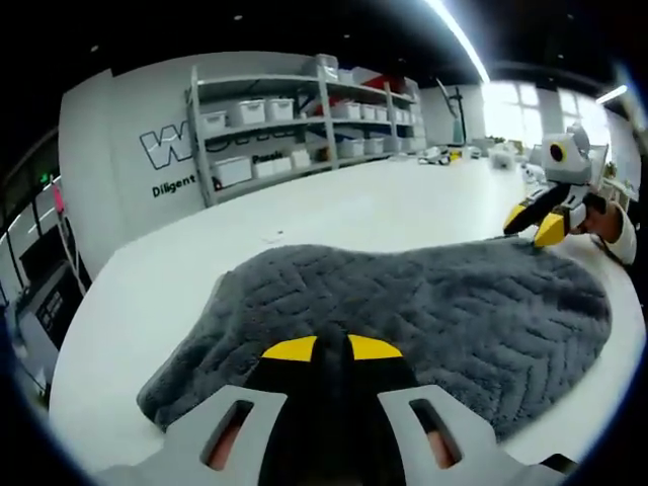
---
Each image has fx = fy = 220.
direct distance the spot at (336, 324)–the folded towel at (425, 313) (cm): 5.3
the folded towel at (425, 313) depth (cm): 11.3
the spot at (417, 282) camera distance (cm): 13.5
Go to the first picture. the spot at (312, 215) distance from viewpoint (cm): 42.5
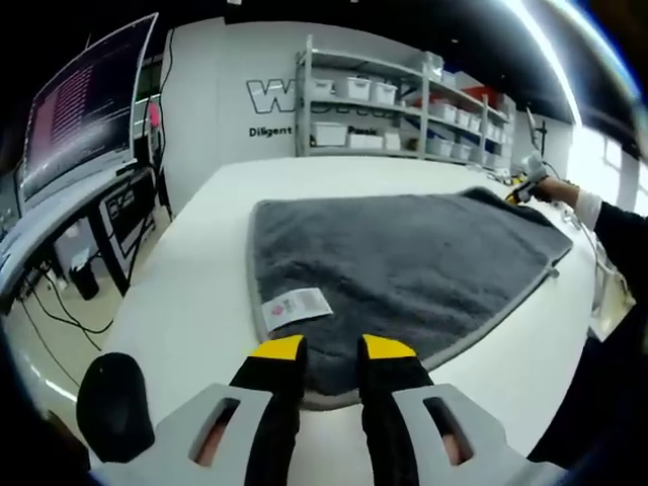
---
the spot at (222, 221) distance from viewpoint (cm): 32.3
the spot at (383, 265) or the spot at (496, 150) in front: spot at (383, 265)
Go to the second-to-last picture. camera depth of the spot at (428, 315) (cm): 11.1
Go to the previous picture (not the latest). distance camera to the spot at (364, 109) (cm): 269.8
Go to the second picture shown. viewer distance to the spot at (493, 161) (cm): 304.5
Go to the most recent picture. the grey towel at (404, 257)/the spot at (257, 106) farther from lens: spot at (257, 106)
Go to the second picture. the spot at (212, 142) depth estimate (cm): 205.4
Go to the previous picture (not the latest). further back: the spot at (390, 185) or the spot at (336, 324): spot at (390, 185)
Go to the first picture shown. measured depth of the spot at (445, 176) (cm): 67.0
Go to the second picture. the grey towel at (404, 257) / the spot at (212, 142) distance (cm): 260.1
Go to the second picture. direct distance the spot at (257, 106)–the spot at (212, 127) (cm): 58.4
